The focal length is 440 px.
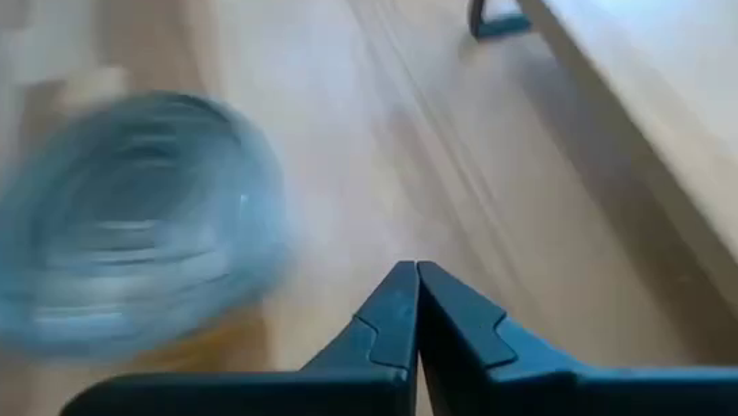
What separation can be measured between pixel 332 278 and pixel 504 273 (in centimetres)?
5.7

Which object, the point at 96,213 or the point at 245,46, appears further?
the point at 245,46

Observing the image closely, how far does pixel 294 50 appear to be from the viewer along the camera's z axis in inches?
7.68

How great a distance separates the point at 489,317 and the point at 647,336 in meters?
0.091

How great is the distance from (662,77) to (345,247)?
0.109 metres

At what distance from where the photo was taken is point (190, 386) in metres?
0.036

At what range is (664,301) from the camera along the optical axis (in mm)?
138

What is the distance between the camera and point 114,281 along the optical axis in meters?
0.146

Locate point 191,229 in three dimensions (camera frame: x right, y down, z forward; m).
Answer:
(-0.062, 0.008, 0.155)

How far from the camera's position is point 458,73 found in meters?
0.186

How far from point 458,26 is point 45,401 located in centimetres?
20.7

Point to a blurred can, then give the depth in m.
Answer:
(121,217), 0.157 m

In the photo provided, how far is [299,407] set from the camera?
36 millimetres

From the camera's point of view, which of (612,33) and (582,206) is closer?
(612,33)

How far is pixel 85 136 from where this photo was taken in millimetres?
171

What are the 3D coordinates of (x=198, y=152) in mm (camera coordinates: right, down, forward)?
(-65, -21, 168)

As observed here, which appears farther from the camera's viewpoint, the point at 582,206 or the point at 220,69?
the point at 220,69

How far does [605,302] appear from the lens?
13.8cm
